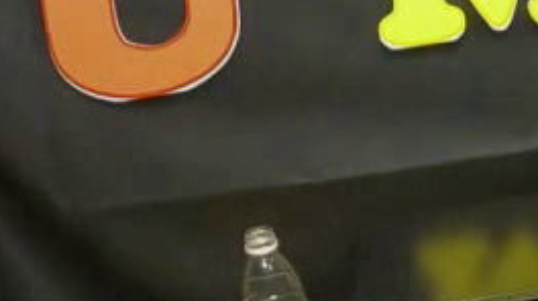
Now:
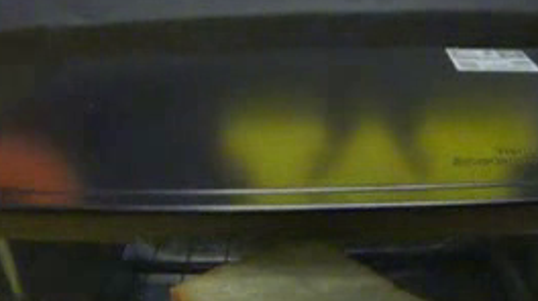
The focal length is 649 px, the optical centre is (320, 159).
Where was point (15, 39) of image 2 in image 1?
[249, 197]
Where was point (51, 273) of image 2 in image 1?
out of view
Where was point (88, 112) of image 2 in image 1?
[418, 257]
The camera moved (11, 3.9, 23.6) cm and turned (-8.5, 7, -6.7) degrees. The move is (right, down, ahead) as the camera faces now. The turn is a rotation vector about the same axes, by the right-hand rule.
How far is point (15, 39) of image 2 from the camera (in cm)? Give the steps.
Same point in image 1: (249, 197)
Lens distortion: too large to triangulate
Estimated depth ≈ 54.7 cm
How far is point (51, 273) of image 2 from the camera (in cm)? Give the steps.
Same point in image 1: out of view, so can't triangulate
Estimated depth ≈ 28.2 cm
